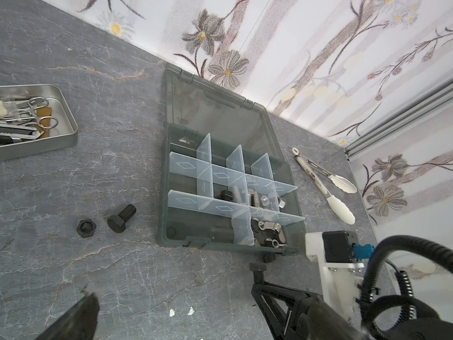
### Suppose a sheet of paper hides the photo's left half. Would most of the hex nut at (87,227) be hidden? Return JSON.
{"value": "yes"}

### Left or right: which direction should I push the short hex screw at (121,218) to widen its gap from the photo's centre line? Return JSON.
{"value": "left"}

